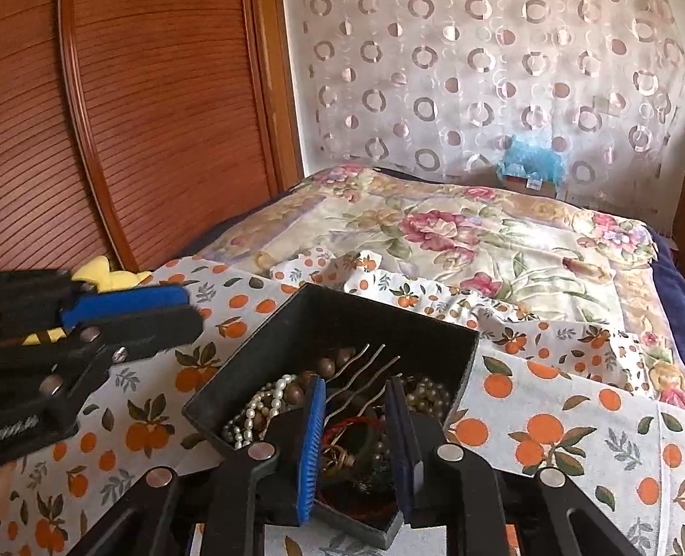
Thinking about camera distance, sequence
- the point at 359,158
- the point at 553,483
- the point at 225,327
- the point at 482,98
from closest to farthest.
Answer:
the point at 553,483 < the point at 225,327 < the point at 482,98 < the point at 359,158

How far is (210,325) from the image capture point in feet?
1.006

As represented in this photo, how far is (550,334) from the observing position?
531 millimetres

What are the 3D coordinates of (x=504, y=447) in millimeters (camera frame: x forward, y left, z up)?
(175, -102, -106)

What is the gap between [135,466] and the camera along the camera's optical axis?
0.610 ft

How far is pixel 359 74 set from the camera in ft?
5.917

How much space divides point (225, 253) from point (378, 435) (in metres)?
0.786

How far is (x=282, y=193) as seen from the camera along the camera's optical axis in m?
1.357

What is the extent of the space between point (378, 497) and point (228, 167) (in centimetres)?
117.4

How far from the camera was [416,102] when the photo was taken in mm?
1758

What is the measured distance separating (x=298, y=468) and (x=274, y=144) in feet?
4.497

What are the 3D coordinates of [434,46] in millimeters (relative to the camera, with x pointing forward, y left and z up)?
(1510, -494, 1313)

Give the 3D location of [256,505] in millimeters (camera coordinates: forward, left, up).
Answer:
(59, 19, -49)

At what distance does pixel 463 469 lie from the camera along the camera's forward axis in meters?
0.067

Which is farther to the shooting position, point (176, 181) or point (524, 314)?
point (176, 181)

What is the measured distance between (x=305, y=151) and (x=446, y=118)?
1.028 metres

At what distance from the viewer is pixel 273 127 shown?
4.091 ft

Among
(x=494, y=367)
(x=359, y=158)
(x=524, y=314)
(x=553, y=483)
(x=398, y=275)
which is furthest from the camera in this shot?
(x=359, y=158)

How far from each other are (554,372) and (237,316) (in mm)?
282

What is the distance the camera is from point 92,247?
742 millimetres

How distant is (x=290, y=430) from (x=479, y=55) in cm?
199.6

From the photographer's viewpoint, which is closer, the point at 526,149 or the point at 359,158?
the point at 526,149

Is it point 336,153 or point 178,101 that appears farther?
point 336,153
